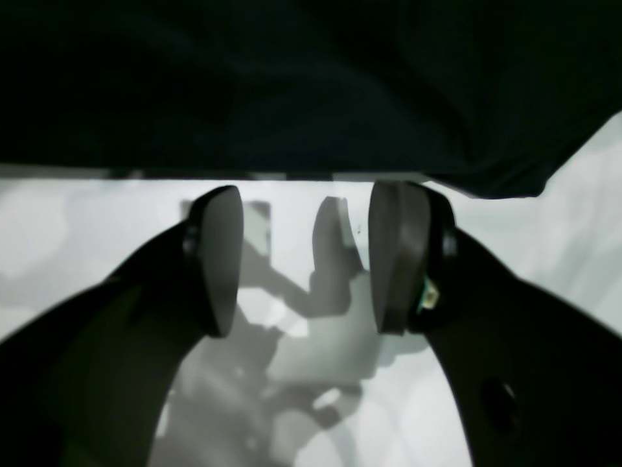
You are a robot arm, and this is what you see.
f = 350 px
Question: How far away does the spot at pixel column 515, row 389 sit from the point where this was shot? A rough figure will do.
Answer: About 62 millimetres

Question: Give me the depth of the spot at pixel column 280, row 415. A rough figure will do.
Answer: About 178 millimetres

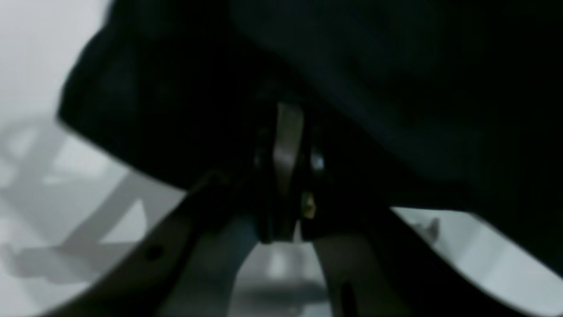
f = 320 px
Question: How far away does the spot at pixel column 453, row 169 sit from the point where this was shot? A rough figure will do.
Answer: About 125 millimetres

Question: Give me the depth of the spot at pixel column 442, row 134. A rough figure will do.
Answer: About 120 millimetres

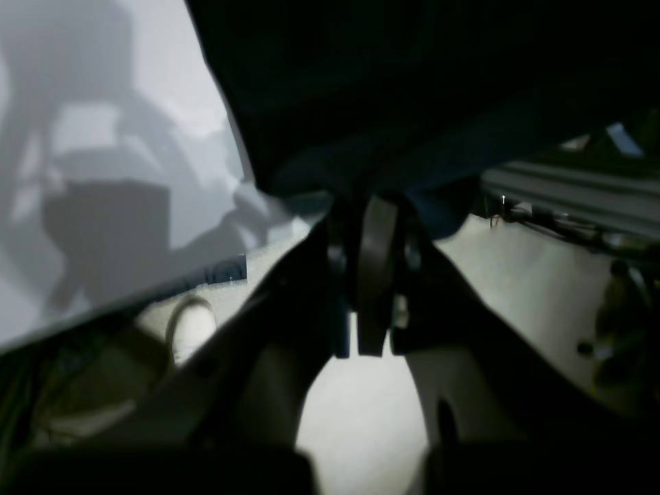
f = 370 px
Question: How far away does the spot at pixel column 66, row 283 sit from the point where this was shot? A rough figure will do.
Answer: About 182 millimetres

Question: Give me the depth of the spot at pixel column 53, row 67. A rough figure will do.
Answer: About 155 millimetres

